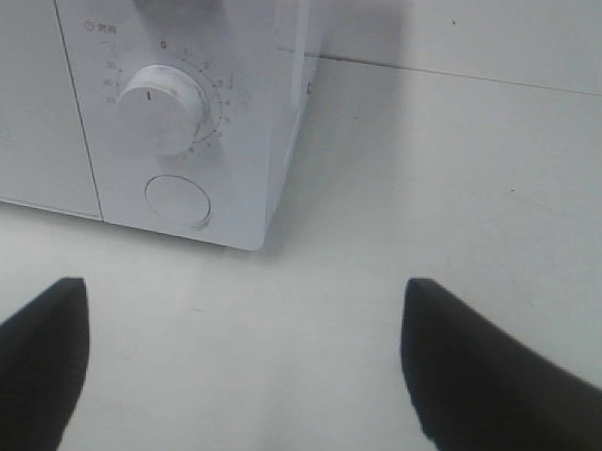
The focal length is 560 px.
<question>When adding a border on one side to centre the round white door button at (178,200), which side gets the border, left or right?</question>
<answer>left</answer>
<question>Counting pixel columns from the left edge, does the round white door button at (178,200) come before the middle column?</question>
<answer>yes</answer>
